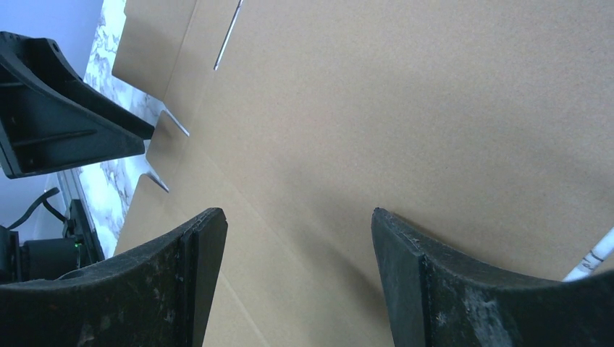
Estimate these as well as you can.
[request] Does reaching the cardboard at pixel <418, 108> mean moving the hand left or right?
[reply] Right, as far as I can tell.
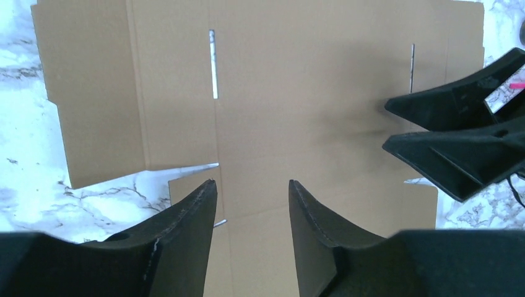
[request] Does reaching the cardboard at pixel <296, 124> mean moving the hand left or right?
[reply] Right, as far as I can tell.
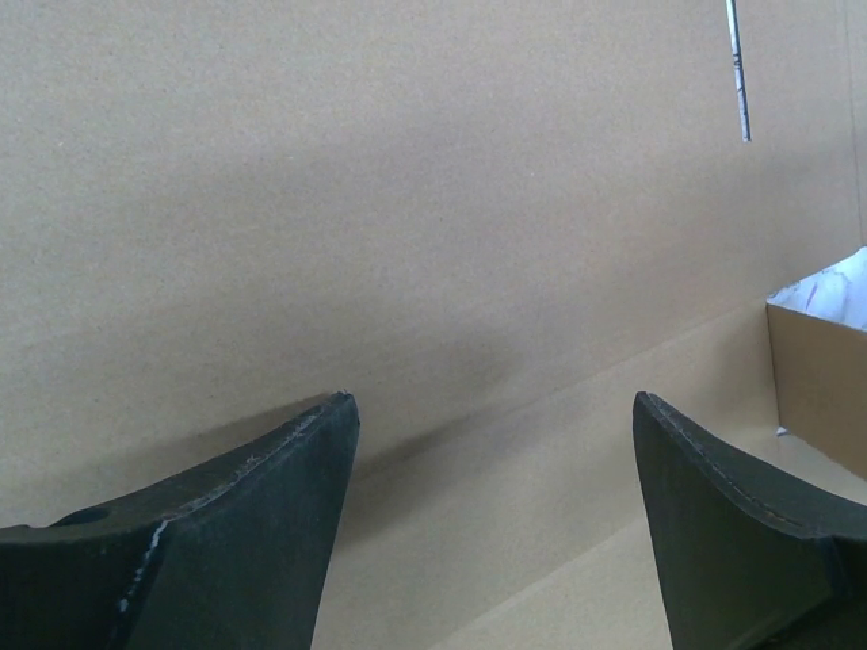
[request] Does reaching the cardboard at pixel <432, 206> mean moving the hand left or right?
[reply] Left, as far as I can tell.
